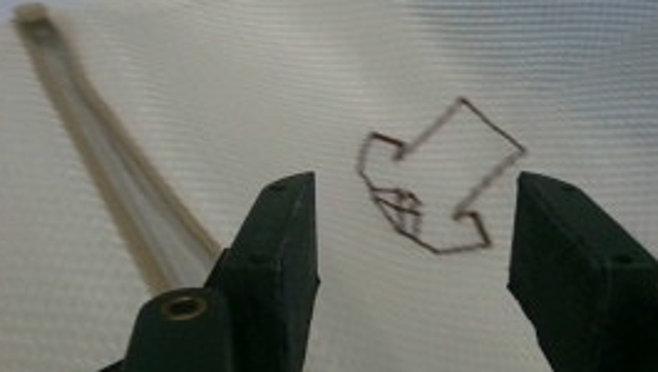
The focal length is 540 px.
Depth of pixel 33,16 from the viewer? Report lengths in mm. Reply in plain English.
The range from the camera to pixel 33,16 is 220 millimetres.
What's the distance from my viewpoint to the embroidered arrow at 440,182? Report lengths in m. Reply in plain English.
Looking through the camera, the embroidered arrow at 440,182 is about 0.200 metres away.
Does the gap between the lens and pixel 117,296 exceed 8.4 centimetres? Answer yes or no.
yes
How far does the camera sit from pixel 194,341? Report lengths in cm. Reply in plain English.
Pixel 194,341 is at a depth of 6.4 centimetres.
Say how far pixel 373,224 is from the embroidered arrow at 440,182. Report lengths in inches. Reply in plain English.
Straight-line distance, pixel 373,224 to the embroidered arrow at 440,182: 1.3 inches.
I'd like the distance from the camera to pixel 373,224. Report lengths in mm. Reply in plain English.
Looking through the camera, pixel 373,224 is about 189 millimetres away.
